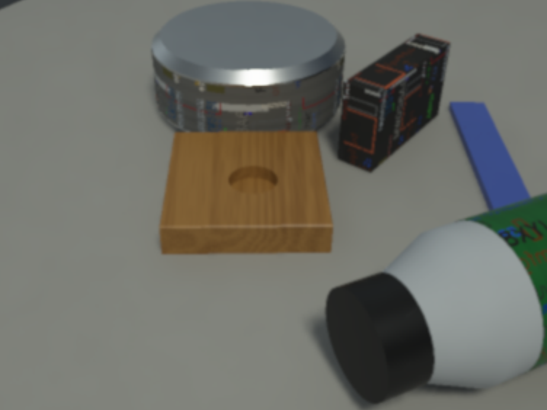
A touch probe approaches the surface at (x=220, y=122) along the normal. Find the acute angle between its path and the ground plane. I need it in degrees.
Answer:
0°
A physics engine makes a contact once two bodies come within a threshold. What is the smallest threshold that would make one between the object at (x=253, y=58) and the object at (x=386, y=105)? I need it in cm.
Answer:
1.6 cm
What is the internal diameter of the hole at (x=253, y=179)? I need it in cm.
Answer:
1.8 cm
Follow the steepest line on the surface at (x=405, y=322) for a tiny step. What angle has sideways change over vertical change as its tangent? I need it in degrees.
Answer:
57°
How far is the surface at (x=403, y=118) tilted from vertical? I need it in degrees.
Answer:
0°
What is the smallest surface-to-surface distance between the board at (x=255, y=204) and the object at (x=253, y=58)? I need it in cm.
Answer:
0.3 cm
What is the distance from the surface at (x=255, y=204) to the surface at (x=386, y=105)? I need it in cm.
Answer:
6.6 cm
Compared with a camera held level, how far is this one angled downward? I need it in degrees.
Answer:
37°
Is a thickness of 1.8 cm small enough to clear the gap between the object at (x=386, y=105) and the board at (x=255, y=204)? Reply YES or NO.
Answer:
NO
